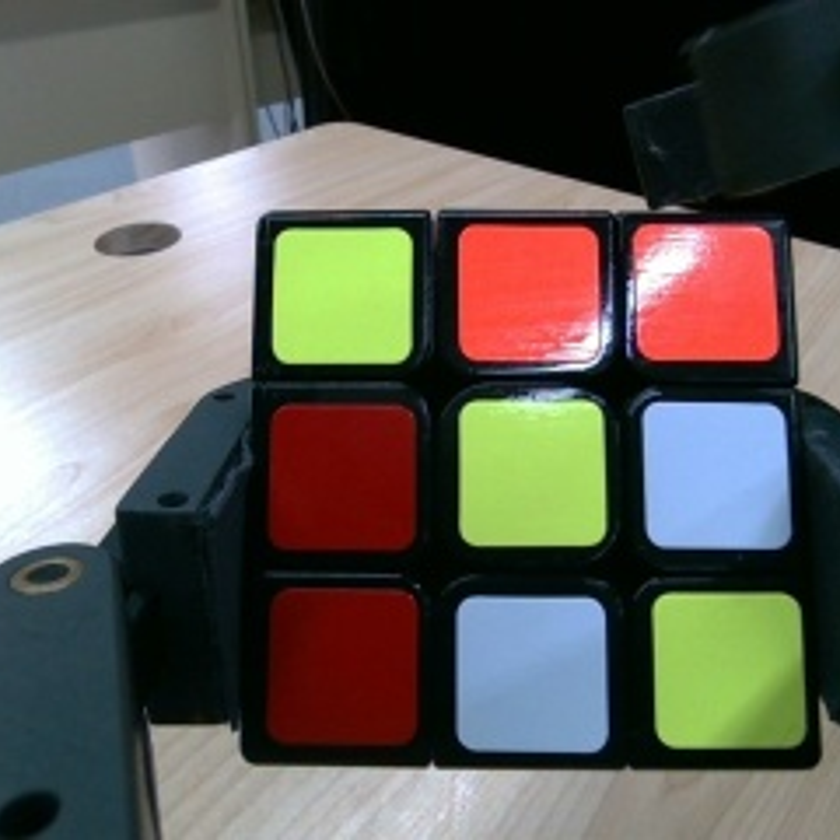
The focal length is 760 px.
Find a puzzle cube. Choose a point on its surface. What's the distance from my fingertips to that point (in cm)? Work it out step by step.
Where the fingertips would meet: pixel (494, 433), depth ≈ 11.2 cm
Puzzle cube: pixel (530, 488), depth ≈ 8.3 cm
Ahead = object depth - fingertip depth = 8.3 - 11.2 = -2.9 cm
Right of the fingertips ≈ 0.1 cm
Down from the fingertips ≈ 0.5 cm
Distance = √(ahead² + right² + down²) = √((-2.9)² + 0.1² + 0.5²) = 2.9 cm
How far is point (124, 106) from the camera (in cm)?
161.8
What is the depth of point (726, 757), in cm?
7.8
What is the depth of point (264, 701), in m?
0.08
